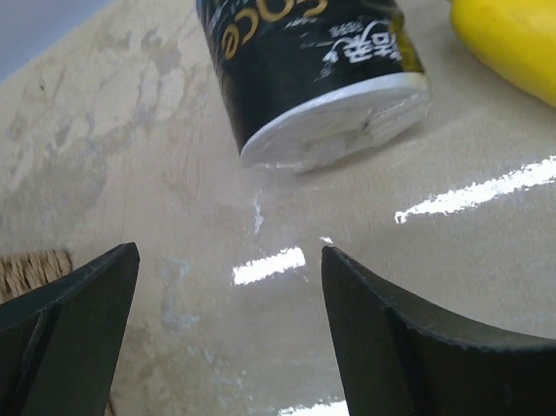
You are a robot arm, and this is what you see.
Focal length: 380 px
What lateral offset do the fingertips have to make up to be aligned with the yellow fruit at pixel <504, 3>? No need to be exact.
It comes to 0.12 m to the right.

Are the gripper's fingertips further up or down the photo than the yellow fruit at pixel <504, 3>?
In the photo, the gripper's fingertips appear further down.

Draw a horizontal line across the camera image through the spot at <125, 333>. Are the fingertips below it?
No.

